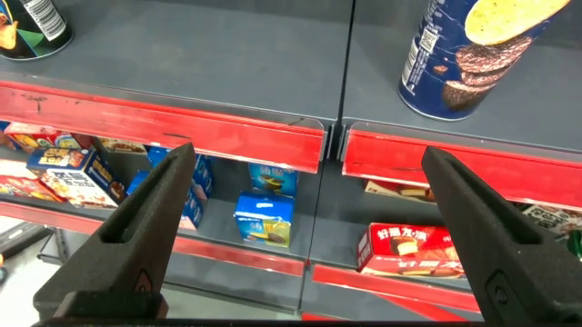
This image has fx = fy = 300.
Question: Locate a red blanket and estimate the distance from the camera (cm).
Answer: No red blanket in view, so I can't say.

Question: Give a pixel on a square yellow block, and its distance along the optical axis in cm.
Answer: I can't tell, because I don't see any square yellow block.

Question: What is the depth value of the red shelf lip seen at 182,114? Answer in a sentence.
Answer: The estimated depth of the red shelf lip seen at 182,114 from the camera is 24.3 cm.

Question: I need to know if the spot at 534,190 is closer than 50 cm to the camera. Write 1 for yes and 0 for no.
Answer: 1

